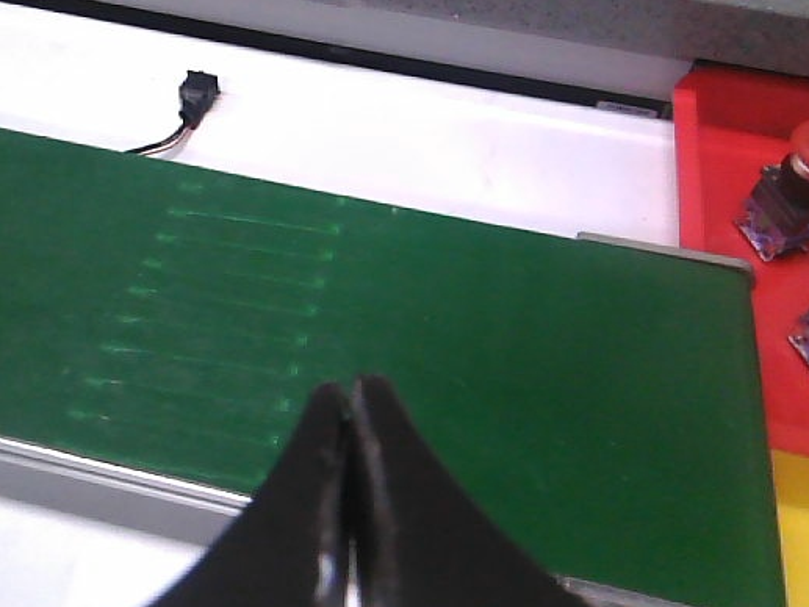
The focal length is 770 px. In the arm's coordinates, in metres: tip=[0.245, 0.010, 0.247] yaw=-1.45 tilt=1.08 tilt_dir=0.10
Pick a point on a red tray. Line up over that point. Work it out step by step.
Red tray: at (740, 186)
Spot straight below the gripper: below the image
Offset right in the image ≈ 0.241 m
Offset up in the image ≈ 0.274 m
Image right, in the arm's axes = (cos(yaw), sin(yaw)) = (cos(-1.45), sin(-1.45)) = (0.121, -0.993)
Image up, in the arm's axes = (-sin(yaw), cos(yaw)) = (0.993, 0.121)
Move = offset right × image right + offset up × image up = 0.241 × (0.121, -0.993) + 0.274 × (0.993, 0.121) = (0.301, -0.206) m
New position = tip + move = (0.245, 0.010) + (0.301, -0.206) = (0.546, -0.196) m
Distance to move = √(0.301² + (-0.206)²) = 0.365 m
Already lined up (within 0.02 m)? 0.365 ≥ 0.02, so no
